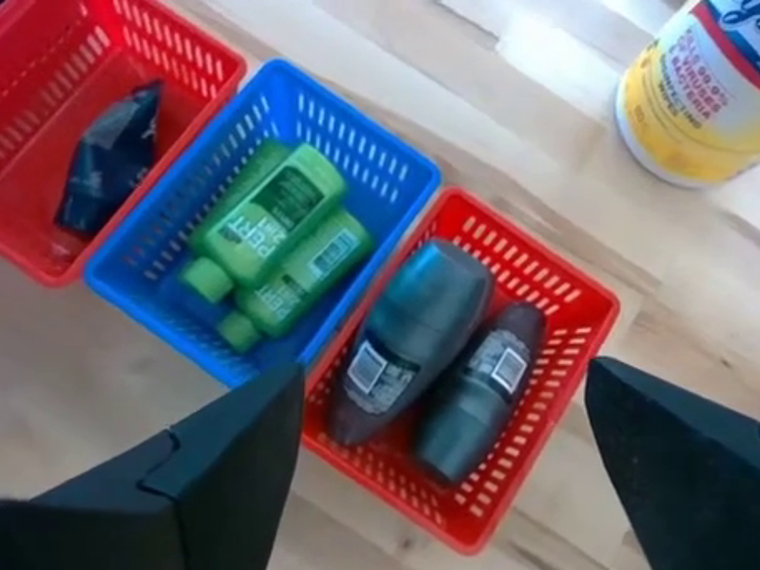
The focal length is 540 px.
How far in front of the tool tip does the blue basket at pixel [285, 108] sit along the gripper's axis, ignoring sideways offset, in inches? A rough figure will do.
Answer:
9
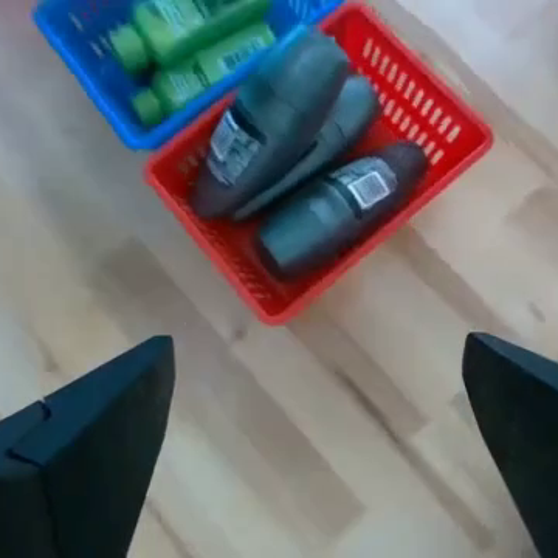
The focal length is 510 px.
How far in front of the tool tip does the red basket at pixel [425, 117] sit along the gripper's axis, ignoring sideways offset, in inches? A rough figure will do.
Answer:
8
